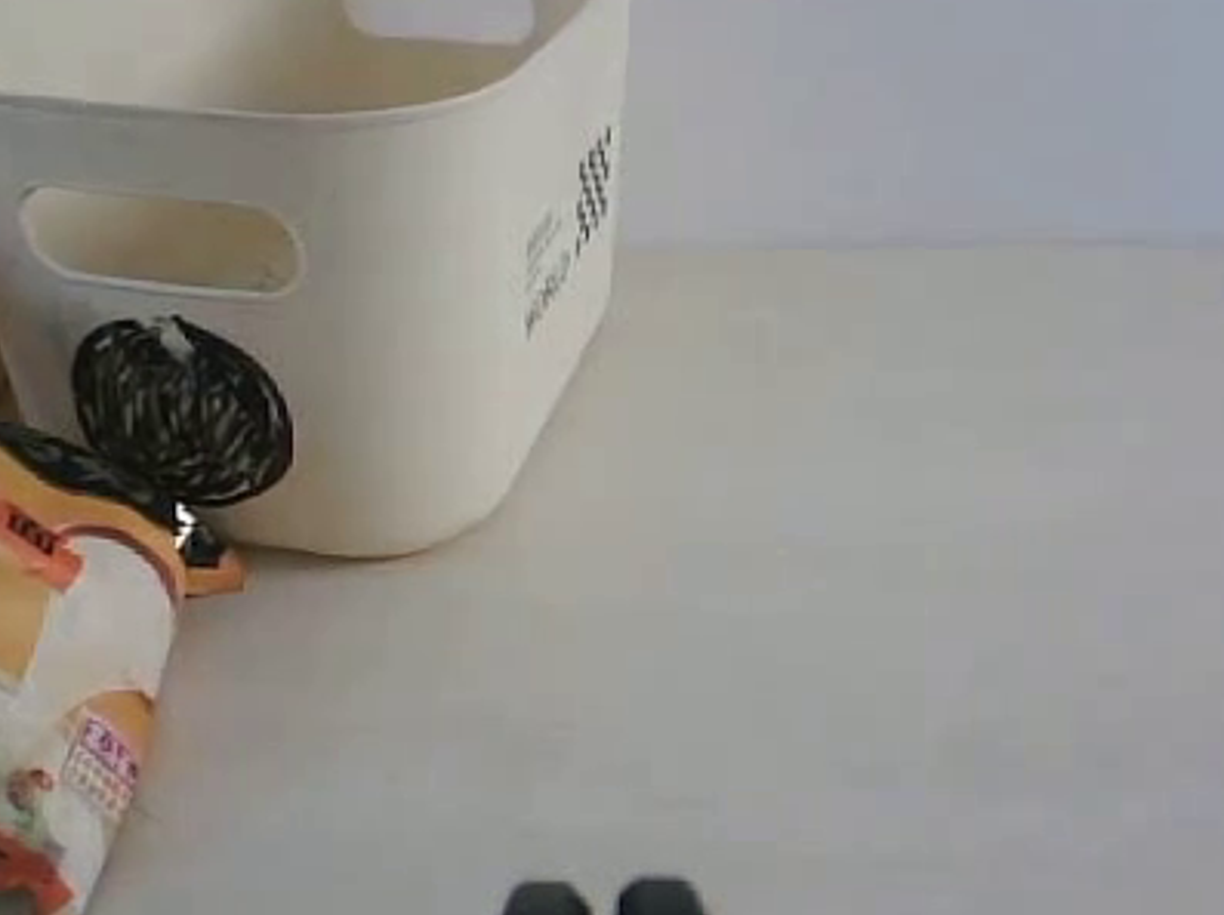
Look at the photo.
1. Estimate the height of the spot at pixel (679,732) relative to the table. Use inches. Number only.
0.0
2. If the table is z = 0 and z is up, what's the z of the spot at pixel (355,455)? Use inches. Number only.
1.7
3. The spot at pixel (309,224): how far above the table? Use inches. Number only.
4.6
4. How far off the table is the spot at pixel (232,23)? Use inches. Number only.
4.0
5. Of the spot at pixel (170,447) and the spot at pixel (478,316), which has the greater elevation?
spot at pixel (478,316)
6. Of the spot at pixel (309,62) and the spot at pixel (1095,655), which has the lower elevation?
spot at pixel (1095,655)
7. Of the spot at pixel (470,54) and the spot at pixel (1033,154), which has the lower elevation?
spot at pixel (1033,154)
